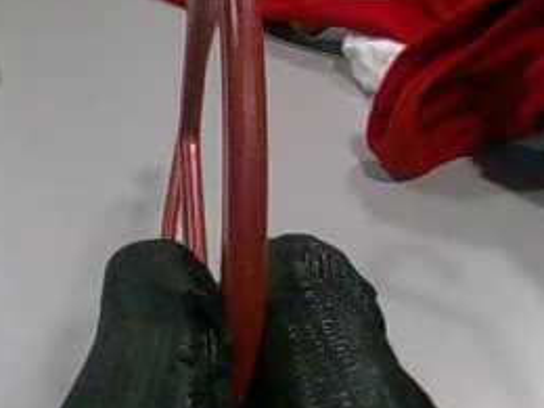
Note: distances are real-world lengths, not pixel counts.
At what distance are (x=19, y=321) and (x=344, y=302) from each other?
0.213 metres

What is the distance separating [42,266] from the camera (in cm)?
29.7

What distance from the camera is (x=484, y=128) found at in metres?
0.352

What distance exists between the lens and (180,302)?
0.074 metres

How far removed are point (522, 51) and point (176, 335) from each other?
0.938ft

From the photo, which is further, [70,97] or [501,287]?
[70,97]

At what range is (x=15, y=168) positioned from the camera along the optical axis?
14.57 inches

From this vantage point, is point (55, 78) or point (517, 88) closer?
point (517, 88)

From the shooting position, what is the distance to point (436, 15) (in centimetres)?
43.7

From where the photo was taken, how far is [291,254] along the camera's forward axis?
0.084 meters

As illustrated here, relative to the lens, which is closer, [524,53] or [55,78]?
[524,53]

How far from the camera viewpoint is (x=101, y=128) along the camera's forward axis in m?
0.407

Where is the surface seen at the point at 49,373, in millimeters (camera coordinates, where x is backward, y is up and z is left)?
(-245, -51, 67)

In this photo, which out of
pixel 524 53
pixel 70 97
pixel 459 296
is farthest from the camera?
pixel 70 97

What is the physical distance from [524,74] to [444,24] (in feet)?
0.116

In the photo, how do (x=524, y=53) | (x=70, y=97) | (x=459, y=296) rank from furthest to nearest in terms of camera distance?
1. (x=70, y=97)
2. (x=524, y=53)
3. (x=459, y=296)

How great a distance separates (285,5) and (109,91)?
0.411 ft

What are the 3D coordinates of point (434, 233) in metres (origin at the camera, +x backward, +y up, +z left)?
(-0.312, -0.011, -0.056)

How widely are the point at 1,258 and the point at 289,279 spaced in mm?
244

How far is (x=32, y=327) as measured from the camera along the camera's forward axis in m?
0.264

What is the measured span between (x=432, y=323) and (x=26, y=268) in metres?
0.140

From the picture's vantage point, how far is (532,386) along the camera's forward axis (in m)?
0.240

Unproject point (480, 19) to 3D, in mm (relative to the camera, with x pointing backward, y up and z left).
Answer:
(-332, 70, -77)
